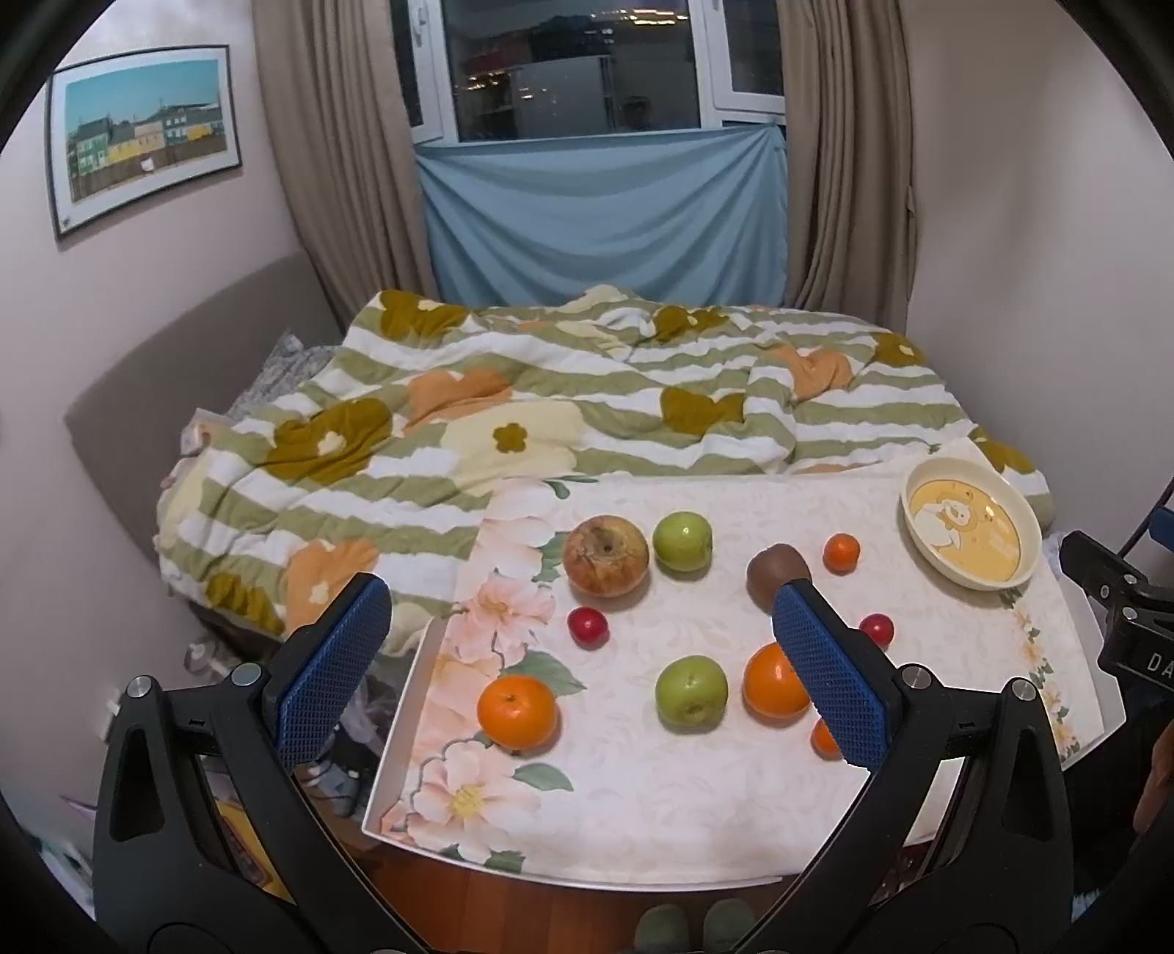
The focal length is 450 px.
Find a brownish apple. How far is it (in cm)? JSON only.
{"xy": [605, 551], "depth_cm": 36.2}
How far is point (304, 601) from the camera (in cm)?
63.0
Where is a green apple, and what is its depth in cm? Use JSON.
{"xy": [682, 538], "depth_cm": 37.7}
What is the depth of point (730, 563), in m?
0.399
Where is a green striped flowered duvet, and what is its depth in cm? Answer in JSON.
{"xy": [373, 468], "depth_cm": 89.2}
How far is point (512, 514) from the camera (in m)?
0.481
